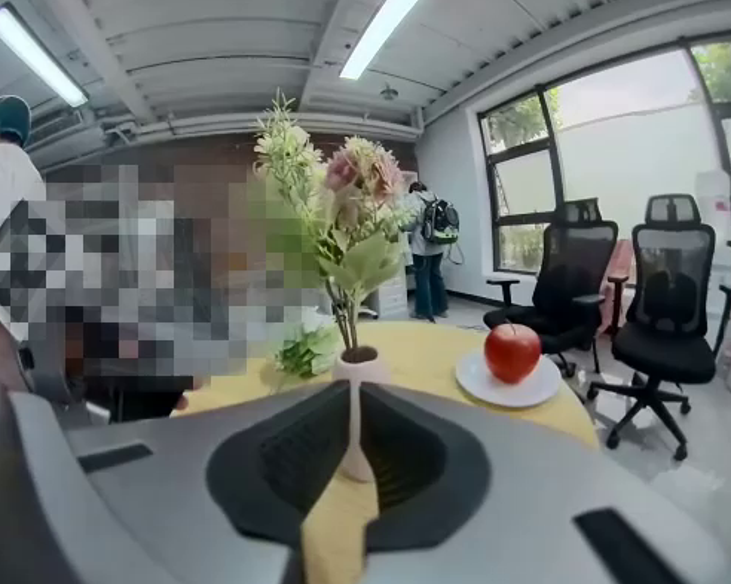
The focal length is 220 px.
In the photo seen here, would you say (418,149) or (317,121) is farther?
(418,149)

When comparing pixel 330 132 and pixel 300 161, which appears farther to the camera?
pixel 330 132

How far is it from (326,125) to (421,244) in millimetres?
1911

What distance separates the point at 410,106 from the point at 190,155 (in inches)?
120.63

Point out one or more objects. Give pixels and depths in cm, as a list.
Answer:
- vase (357, 364): 16.7 cm

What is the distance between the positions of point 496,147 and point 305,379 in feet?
11.185

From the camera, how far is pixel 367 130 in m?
2.623

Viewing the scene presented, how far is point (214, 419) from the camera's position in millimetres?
73

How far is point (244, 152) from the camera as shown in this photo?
225.1 cm

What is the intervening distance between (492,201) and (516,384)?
3.098m

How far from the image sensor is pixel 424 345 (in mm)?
450

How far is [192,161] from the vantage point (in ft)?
6.547

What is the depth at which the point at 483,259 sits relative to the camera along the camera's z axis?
273.1 cm

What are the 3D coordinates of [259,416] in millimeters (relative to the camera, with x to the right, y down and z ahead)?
(-42, 51, 79)

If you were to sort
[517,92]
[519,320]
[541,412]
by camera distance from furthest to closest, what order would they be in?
[517,92] > [519,320] > [541,412]

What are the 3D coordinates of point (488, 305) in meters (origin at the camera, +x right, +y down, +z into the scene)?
(1.613, 0.192, 2.766)

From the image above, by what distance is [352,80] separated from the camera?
6.533 ft

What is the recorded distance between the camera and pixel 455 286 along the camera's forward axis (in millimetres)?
3223
